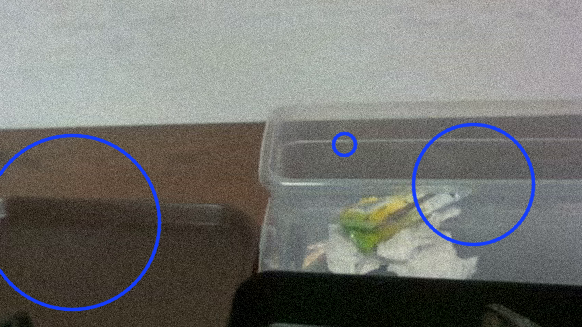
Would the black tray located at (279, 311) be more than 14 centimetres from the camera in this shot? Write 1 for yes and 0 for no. 1
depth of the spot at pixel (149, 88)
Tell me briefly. Around 59.8 centimetres.
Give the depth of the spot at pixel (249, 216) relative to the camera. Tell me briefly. Roughly 40.3 centimetres.
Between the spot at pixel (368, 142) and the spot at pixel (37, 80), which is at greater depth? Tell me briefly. The spot at pixel (37, 80) is deeper.
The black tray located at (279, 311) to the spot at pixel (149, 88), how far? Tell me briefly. It comes to 40.4 centimetres.
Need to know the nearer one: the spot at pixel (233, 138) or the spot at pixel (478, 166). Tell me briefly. The nearer one is the spot at pixel (478, 166).
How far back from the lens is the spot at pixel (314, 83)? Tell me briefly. Estimated at 60.0 centimetres.
